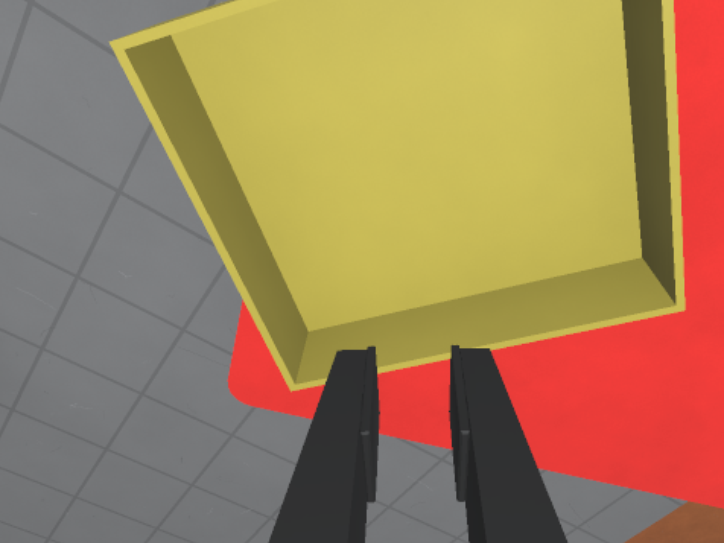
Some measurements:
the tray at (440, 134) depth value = 197 mm
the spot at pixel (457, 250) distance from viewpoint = 222 mm
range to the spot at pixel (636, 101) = 177 mm
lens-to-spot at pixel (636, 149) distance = 190 mm
